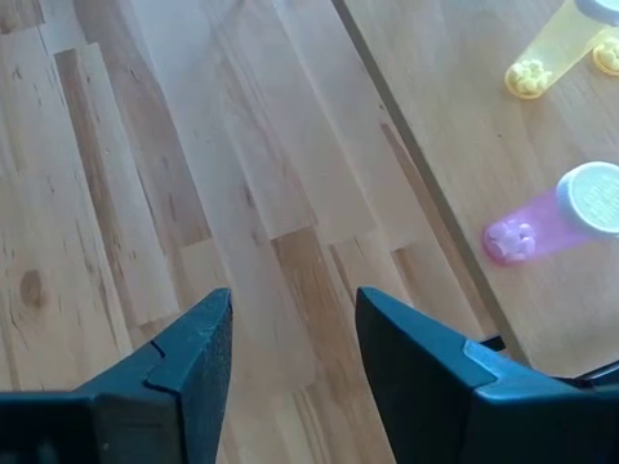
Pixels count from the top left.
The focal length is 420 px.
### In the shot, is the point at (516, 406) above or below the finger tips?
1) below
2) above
1

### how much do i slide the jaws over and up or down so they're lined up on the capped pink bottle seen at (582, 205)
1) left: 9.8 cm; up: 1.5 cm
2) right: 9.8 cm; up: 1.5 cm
2

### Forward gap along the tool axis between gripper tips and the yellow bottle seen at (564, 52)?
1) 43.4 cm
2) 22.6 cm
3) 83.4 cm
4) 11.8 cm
4

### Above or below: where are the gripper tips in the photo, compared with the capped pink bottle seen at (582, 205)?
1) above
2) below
2

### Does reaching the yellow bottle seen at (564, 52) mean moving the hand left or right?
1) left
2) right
2

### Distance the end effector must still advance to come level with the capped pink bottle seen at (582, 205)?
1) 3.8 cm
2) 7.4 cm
1

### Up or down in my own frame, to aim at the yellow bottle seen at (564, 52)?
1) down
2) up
2

